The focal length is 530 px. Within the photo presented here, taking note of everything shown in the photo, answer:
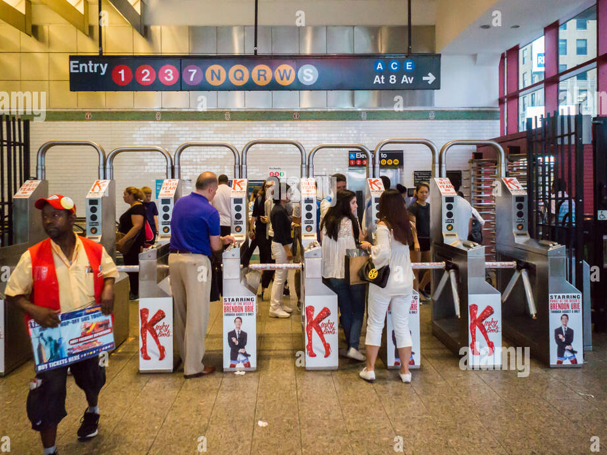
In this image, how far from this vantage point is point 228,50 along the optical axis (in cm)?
1034

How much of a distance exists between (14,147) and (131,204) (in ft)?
4.96

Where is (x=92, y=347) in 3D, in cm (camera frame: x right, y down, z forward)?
(-119, 67, 301)

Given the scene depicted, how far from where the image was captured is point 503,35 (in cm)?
919

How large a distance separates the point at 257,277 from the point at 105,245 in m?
1.89

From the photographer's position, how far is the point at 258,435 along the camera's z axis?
11.3 feet

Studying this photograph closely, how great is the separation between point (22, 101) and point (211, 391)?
847 centimetres

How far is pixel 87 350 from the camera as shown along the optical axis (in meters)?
2.98

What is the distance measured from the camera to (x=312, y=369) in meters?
4.75

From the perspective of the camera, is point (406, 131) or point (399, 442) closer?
point (399, 442)

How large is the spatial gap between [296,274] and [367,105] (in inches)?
182

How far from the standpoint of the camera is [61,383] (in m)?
2.95

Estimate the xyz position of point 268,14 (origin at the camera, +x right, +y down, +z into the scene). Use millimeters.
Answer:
(-684, -4204, 10462)

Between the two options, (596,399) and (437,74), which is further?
(437,74)

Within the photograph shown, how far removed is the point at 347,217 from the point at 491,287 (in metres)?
1.46

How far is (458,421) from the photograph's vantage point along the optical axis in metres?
3.63

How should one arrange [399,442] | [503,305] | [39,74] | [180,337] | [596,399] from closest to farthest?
[399,442] < [596,399] < [180,337] < [503,305] < [39,74]

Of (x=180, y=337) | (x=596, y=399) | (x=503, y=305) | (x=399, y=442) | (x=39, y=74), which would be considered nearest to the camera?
(x=399, y=442)

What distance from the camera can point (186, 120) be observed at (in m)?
10.4

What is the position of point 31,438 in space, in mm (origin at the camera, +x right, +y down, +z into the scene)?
(-1735, 1342, 3416)

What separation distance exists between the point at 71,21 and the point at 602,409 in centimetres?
907

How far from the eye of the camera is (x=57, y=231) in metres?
2.91

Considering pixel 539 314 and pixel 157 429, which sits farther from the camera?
pixel 539 314
